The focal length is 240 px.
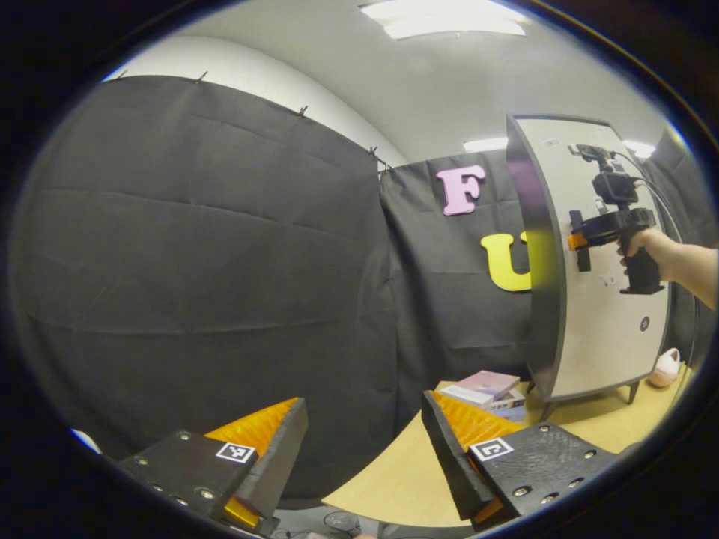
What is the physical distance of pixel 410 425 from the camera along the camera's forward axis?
543mm

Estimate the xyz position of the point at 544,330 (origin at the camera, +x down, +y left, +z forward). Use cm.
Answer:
(18.1, -48.8, 47.3)

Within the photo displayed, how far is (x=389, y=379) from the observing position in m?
1.041

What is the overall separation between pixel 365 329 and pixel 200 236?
0.772 metres

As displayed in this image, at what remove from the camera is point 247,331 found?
597 millimetres

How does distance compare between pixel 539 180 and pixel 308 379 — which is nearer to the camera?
pixel 539 180

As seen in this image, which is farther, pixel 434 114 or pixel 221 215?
pixel 434 114

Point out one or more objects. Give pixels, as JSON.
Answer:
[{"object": "table", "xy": [404, 471]}, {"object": "cabinet", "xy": [598, 329]}]

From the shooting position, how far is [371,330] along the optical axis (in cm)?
104.4

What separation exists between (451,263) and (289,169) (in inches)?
33.96

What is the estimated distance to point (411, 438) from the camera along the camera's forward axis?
0.470m

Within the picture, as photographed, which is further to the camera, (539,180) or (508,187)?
(508,187)

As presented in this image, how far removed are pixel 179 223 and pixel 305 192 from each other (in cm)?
51.3

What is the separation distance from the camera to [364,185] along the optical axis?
122.9 centimetres

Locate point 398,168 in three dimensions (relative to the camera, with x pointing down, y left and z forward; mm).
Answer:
(-754, -257, 1424)

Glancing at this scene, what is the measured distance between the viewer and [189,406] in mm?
392

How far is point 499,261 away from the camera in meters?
0.980

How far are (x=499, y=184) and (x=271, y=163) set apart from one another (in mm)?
1134
